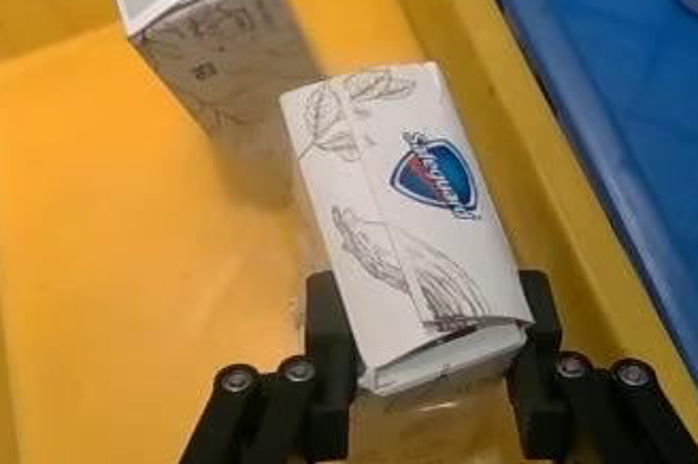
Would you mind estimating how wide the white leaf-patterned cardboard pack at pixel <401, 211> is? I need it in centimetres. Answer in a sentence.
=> The estimated width of the white leaf-patterned cardboard pack at pixel <401, 211> is 3.3 cm.
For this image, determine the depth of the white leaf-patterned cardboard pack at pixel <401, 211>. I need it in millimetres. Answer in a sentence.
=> In camera coordinates, the white leaf-patterned cardboard pack at pixel <401, 211> has a depth of 154 mm.
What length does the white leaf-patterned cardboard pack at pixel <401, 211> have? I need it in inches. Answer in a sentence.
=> The actual length of the white leaf-patterned cardboard pack at pixel <401, 211> is close to 2.4 in.
